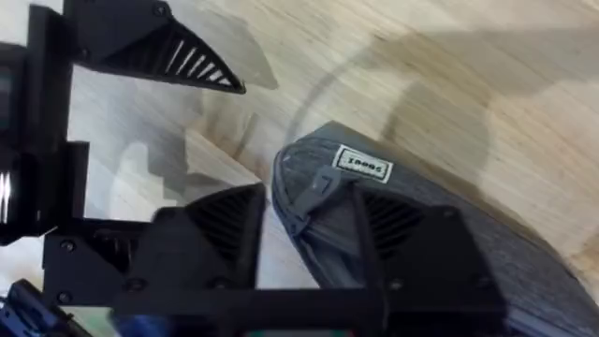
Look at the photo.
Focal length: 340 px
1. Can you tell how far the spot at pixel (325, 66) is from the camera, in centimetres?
Maybe 26.0 centimetres.
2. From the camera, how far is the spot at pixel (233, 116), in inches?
Somewhere near 11.4 inches.
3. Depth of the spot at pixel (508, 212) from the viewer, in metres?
Looks like 0.247 metres.
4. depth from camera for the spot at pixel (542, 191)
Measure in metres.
Depth: 0.238 metres.
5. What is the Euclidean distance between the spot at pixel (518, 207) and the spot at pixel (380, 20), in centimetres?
Estimated: 16.6 centimetres.
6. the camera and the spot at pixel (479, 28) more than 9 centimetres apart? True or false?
true
